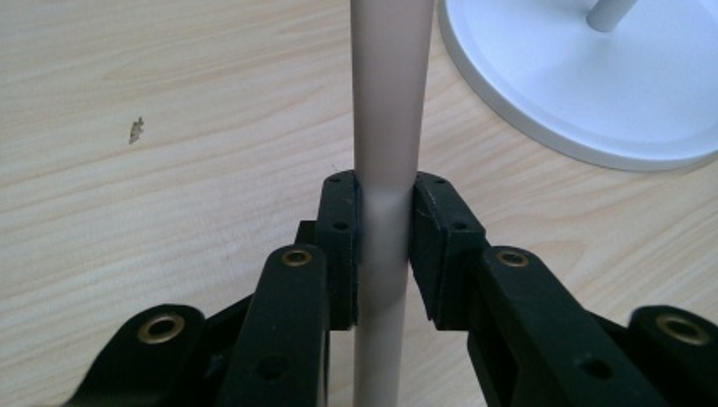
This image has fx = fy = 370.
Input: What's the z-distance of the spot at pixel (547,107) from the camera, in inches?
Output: 8.2
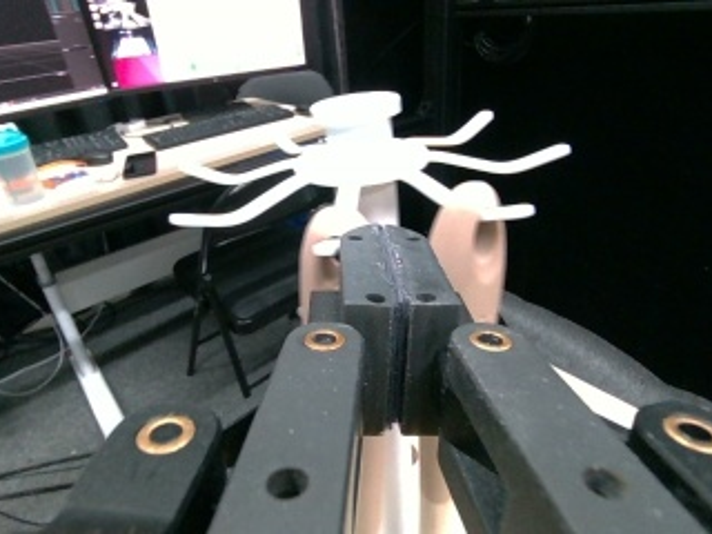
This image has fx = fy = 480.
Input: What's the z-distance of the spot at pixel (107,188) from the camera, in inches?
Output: 42.6
